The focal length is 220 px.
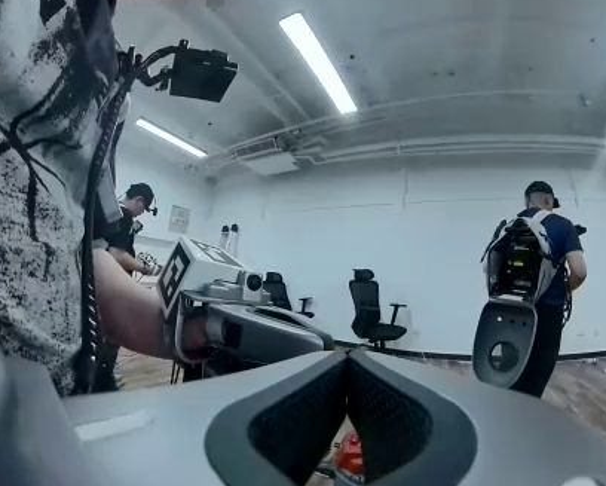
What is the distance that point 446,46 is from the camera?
1.83m

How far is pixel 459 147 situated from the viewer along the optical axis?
2288 millimetres

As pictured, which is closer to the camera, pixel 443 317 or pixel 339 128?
pixel 443 317

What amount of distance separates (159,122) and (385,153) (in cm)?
394.2

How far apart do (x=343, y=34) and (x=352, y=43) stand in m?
0.16

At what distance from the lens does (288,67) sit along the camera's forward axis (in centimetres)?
254.7

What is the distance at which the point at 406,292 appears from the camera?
2795mm

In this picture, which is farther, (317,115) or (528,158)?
(317,115)

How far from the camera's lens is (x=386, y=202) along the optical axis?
10.343ft

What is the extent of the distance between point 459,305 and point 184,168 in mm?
5701

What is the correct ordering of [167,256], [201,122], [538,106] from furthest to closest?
[167,256] → [201,122] → [538,106]

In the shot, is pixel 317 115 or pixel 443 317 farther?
pixel 317 115

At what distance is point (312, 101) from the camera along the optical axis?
3.10 meters

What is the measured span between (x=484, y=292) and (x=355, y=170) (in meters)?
2.69

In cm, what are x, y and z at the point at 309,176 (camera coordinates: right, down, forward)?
(10.0, -121.4, 401.2)

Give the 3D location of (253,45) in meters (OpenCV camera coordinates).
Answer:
(-0.711, -2.365, 2.243)

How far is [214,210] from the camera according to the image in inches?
211.74

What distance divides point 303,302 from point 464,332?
2.42 metres

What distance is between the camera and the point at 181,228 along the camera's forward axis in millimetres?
4939

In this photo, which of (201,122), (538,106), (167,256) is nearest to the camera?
(538,106)

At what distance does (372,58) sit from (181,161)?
4.19m

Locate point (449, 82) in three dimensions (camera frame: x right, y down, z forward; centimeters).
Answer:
(192.6, -228.8, 229.7)

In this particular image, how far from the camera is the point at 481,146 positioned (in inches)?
83.69
